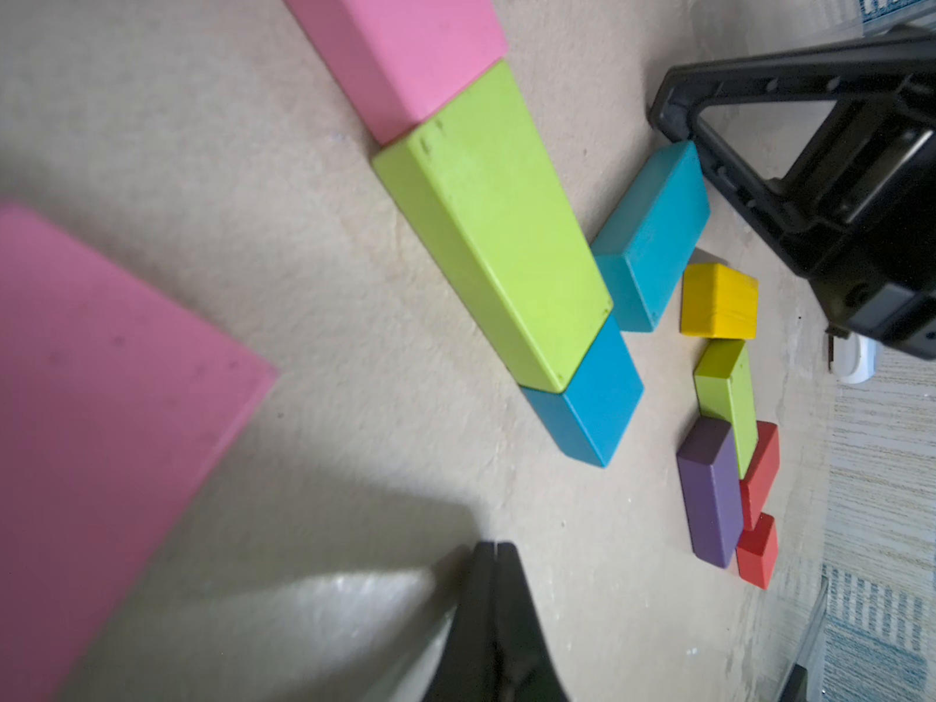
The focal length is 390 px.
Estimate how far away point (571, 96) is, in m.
0.107
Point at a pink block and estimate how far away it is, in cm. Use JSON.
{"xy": [403, 52], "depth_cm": 5.9}
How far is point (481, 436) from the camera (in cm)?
9.0
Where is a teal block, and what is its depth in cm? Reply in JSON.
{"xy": [644, 242], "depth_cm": 11.3}
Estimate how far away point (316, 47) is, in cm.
6.0
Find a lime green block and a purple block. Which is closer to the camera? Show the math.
Lime green block: at (469, 179), depth ~ 6.9 cm
Purple block: at (707, 454), depth ~ 16.4 cm
Comparison: 6.9 < 16.4
Closer to the camera: lime green block
